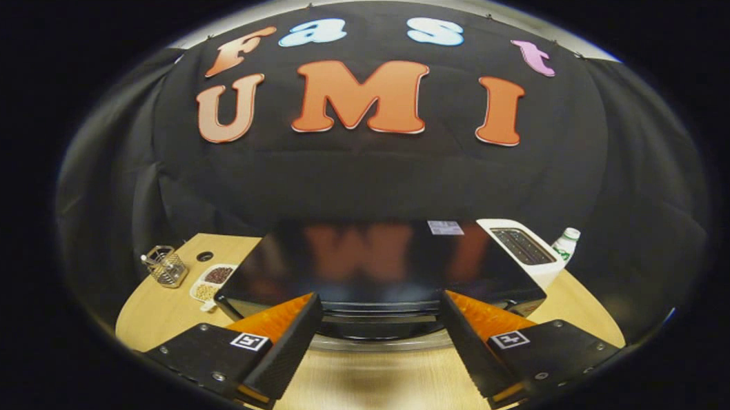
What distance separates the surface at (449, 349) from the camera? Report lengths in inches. 11.1
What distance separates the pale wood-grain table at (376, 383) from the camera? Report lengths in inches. 9.2
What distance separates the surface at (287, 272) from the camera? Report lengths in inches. 9.8
